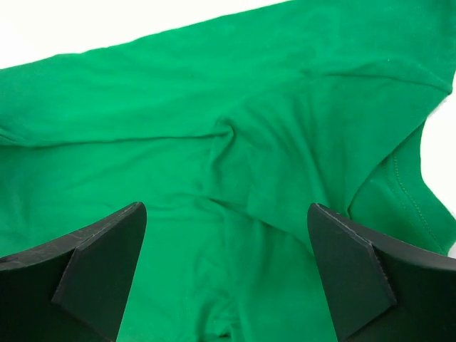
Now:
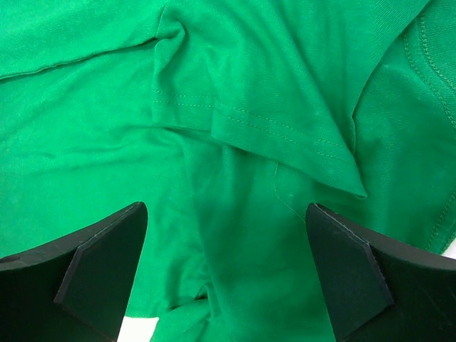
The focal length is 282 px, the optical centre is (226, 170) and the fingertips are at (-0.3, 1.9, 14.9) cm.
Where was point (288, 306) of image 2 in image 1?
out of view
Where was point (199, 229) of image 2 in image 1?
[227, 279]
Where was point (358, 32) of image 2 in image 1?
[354, 157]
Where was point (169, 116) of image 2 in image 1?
[215, 191]
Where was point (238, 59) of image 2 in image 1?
[271, 160]
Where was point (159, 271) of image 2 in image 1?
[192, 311]
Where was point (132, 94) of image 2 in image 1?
[186, 170]
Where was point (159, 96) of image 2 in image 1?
[210, 176]
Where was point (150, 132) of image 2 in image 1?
[196, 199]
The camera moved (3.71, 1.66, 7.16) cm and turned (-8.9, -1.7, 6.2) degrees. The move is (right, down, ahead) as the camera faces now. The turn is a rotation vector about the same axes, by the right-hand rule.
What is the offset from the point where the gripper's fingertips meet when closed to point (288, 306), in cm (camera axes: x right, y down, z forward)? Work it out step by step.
Match in image 1: out of view, so can't triangulate
Depth by eye ≈ 18.1 cm
Right of the camera ≈ 4.1 cm
Down from the camera ≈ 8.9 cm
From the fingertips = (right, down, depth) − fingertips = (4.1, 8.9, 18.1) − (-0.3, 1.9, 14.9) = (4.4, 7.0, 3.2) cm
Would closing now pinch that exact spot? no
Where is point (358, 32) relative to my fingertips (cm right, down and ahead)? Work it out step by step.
Match in image 1: (354, 157)
Lens distortion: small
Without the rotation = (354, 157) rotated by (8.9, 1.7, -6.2) degrees = (363, 97)
Disparity in y = 97 − 32 = 65 px
Pixels from centre = 97 − 170 = -73 px
Depth = (focal length × move down − pixels from centre × move ahead) / disparity = (282 × 1.66 − (-73) × 7.16) / 65 = (468.12 − (-522.68)) / 65 = 990.8 / 65 = 15.2 cm
Right of the camera = (x − centre x) × depth / focal length = (358 − 226) × 15.2 / 282 = 7.1 cm
Down from the camera = (y − centre y) × depth / focal length = (32 − 170) × 15.2 / 282 = -7.4 cm
From the fingertips = (right, down, depth) − fingertips = (7.1, -7.4, 15.2) − (-0.3, 1.9, 14.9) = (7.4, -9.3, 0.3) cm
Would closing now pinch that exact spot? no
